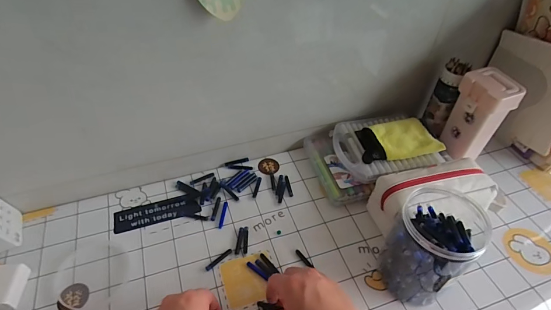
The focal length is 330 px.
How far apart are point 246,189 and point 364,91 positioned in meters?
0.295

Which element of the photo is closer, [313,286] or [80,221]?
[313,286]

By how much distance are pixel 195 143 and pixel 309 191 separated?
225 millimetres

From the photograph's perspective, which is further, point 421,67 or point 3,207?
point 421,67

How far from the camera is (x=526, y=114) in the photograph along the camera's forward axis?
2.148 feet

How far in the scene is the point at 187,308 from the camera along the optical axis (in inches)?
14.27

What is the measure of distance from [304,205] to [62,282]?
0.386m

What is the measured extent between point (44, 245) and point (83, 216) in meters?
0.067

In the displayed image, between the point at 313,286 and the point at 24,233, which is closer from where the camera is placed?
the point at 313,286

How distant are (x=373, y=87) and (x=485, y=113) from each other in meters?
0.194

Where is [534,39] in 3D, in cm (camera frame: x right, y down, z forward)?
(46.4, -20.6, 59.4)

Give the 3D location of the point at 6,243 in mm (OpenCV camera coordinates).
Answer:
(-402, 132, 496)

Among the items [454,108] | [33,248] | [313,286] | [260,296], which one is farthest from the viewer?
[454,108]

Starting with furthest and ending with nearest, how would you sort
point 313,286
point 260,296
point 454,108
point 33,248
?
1. point 454,108
2. point 33,248
3. point 260,296
4. point 313,286

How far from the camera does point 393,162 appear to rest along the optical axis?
1.953 feet

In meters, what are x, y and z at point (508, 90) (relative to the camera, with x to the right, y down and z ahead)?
(0.382, -0.106, 0.544)

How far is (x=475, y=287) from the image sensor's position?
19.40 inches

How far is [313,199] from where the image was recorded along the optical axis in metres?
0.595

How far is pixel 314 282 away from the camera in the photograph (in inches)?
15.17

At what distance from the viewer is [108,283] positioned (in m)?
0.481

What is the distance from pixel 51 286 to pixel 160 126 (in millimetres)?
282

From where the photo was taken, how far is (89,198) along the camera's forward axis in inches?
22.94

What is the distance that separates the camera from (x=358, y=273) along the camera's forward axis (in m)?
0.502
